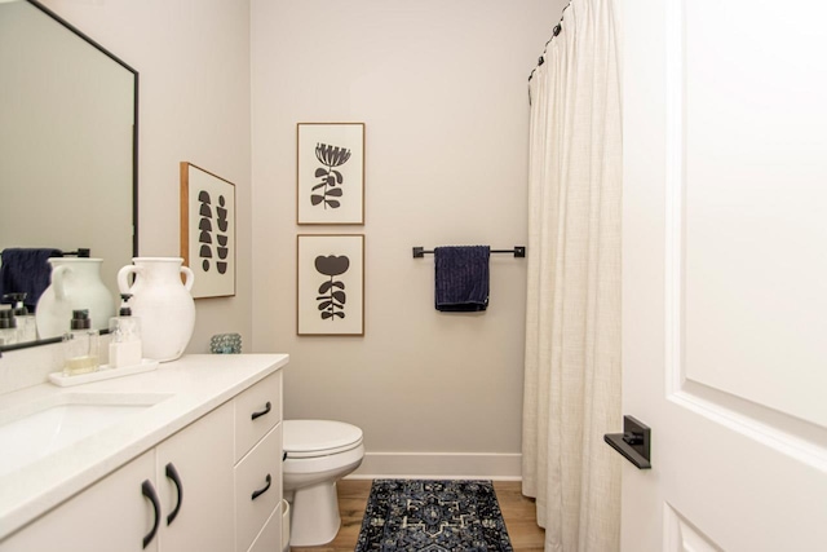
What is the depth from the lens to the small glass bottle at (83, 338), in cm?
104.2
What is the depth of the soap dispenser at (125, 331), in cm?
110.5
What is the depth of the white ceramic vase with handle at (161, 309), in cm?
121.7
